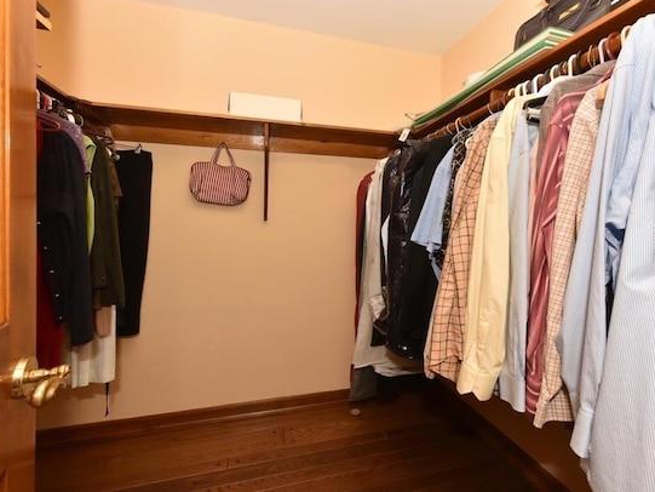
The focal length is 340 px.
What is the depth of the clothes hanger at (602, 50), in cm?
87.4
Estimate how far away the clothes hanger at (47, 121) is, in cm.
114.5
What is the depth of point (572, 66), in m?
0.97
